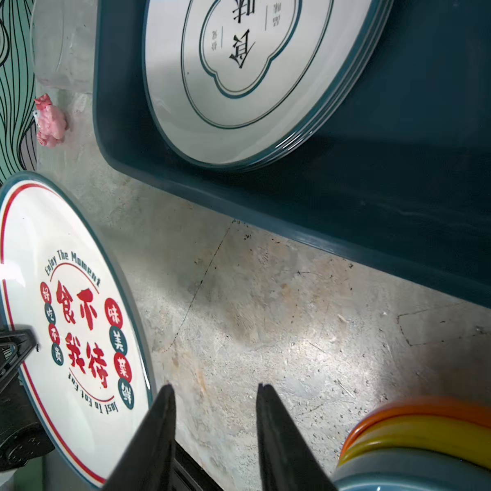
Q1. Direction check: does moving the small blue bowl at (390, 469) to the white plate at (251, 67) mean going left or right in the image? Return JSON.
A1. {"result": "left"}

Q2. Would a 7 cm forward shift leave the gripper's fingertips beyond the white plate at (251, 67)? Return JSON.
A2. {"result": false}

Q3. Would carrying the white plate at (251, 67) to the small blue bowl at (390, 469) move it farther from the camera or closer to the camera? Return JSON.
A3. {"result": "closer"}

